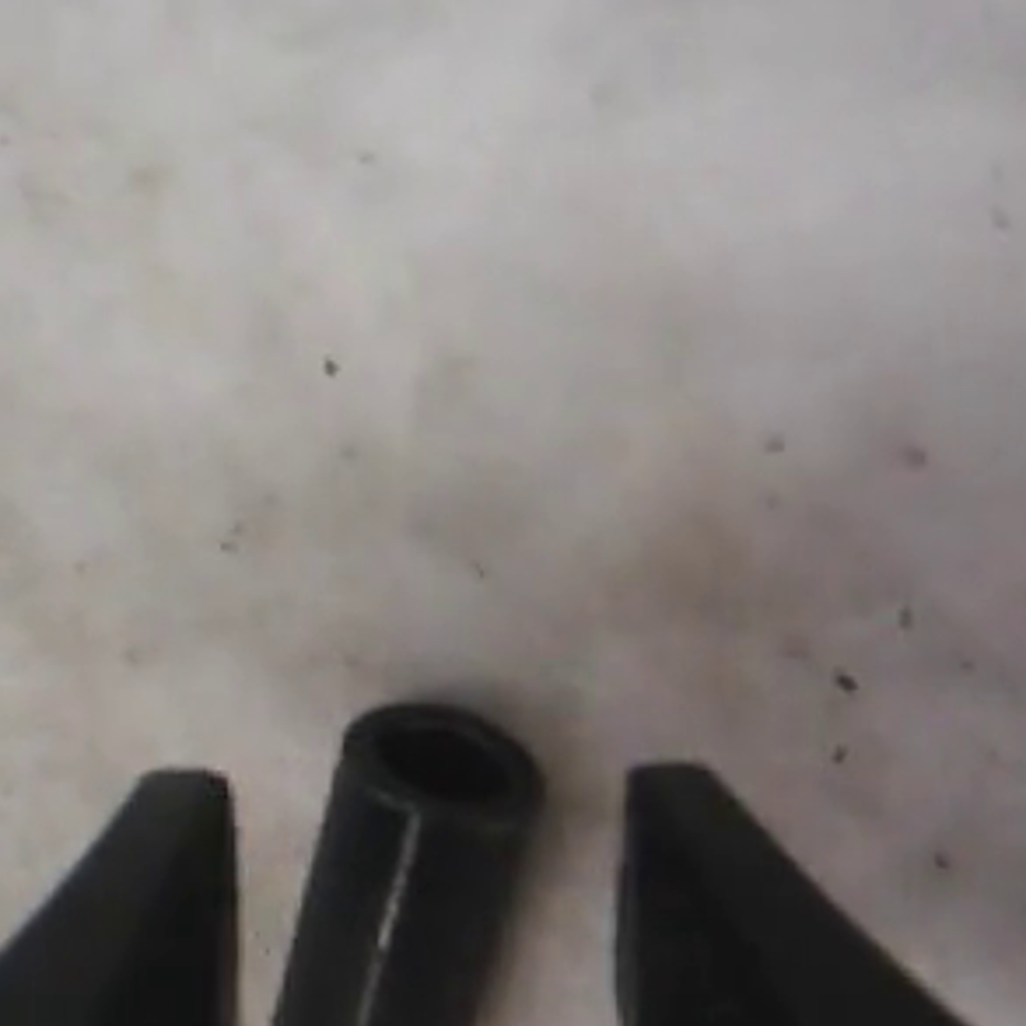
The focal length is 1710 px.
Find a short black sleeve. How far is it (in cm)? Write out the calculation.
Location: (400, 919)
Edges: (301, 899), (497, 951)
Apparent size = √((497 - 301)² + (951 - 899)²) = 203 px
Real size ≈ 1.8 cm
Depth = focal length × real size / apparent size = 1710 × 1.8 / 203 = 15.2 cm
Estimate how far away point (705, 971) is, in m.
0.092
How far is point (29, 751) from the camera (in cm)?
16.5
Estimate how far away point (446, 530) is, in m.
0.151
